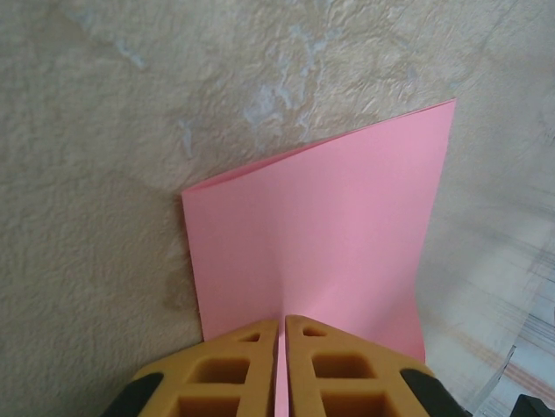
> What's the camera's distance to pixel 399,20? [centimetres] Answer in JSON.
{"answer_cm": 7.8}
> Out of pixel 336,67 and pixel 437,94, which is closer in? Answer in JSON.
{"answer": "pixel 336,67"}
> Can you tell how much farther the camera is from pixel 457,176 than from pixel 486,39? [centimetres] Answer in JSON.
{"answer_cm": 2.8}
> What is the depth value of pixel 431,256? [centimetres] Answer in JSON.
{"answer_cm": 15.3}
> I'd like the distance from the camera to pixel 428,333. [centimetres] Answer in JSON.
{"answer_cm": 19.9}
